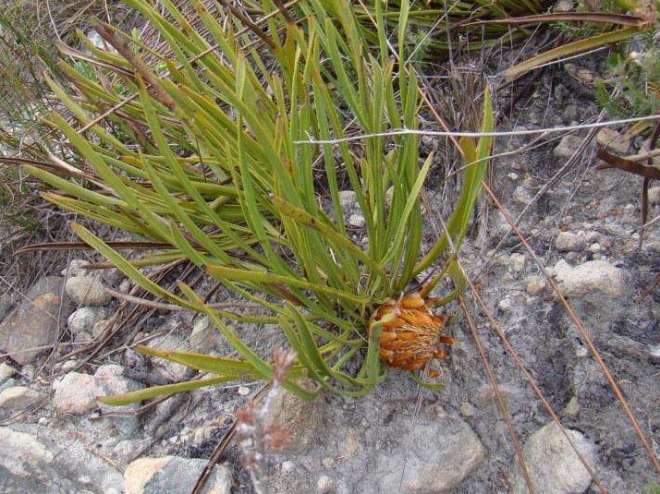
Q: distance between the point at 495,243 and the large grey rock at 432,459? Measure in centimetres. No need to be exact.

20cm or so.

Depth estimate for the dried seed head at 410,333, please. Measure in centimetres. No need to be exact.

Approximately 76cm.

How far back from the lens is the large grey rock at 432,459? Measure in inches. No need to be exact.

Depth: 30in.

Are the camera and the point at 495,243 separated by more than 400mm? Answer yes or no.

yes

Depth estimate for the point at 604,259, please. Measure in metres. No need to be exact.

Somewhere near 0.80m.

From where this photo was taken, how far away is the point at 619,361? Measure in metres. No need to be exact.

It's roughly 0.75m from the lens.

